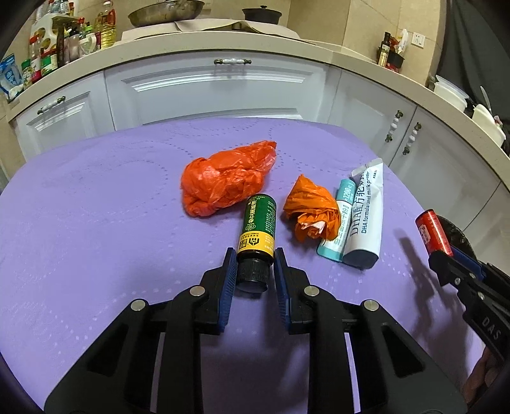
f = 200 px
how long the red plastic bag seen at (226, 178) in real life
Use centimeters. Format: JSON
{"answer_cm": 8.2}
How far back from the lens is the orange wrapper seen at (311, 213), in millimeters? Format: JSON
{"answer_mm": 141}
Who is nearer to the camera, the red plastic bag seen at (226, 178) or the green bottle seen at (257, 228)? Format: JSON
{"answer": "green bottle"}
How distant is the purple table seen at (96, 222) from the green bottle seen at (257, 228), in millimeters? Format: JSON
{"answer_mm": 154}
